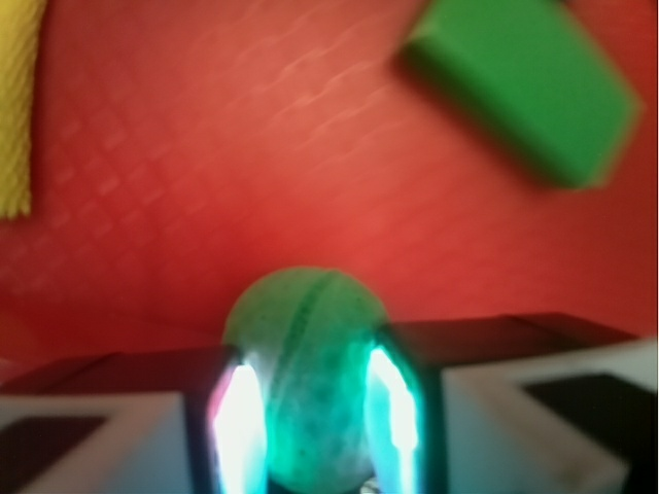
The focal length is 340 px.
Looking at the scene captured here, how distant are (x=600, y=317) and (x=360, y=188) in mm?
94

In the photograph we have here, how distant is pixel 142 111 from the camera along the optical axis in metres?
0.085

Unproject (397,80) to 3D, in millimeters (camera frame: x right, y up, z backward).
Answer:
(23, 46, -90)

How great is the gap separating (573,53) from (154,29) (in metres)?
0.108

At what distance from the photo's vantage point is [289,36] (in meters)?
0.085

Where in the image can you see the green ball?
(306, 376)

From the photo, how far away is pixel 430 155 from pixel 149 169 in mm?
76

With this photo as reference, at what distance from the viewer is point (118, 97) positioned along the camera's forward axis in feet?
0.277

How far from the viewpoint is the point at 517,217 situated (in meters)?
0.099

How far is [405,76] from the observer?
90mm

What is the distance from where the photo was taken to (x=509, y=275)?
0.334ft

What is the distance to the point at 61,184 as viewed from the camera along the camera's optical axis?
8.7 centimetres

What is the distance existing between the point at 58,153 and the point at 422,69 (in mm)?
99

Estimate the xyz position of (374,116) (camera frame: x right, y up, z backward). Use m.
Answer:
(0.016, 0.036, -0.091)

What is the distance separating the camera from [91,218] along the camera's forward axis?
89mm
